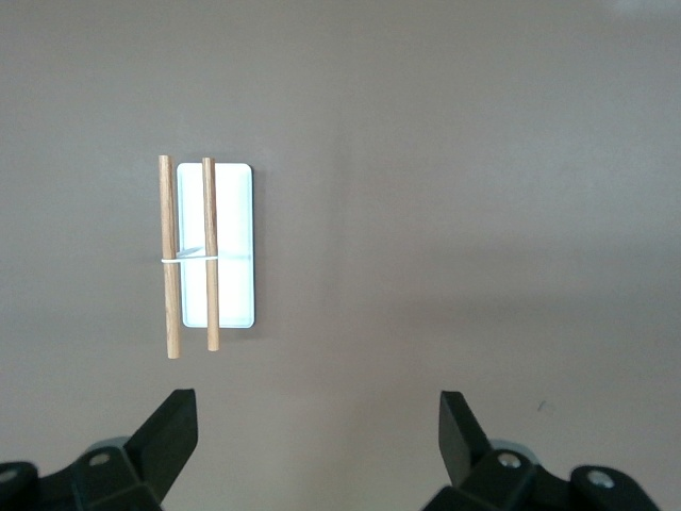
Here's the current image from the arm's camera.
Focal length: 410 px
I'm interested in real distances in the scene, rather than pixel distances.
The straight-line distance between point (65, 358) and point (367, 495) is 20 in.
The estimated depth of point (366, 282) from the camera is 24 in.
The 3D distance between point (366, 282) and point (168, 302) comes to 11 in.
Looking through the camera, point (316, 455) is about 25 in away.
